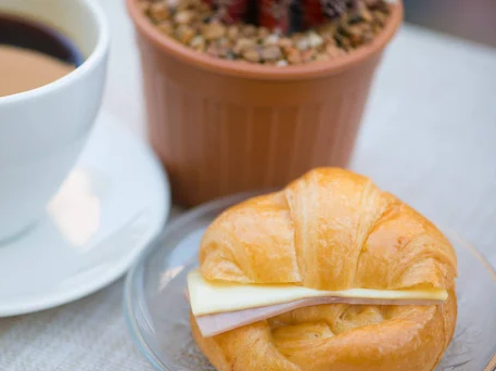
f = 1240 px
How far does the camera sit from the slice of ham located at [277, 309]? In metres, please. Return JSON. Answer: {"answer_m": 0.429}
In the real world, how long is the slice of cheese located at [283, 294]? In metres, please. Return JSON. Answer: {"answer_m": 0.090}
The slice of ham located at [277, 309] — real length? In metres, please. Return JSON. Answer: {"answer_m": 0.084}
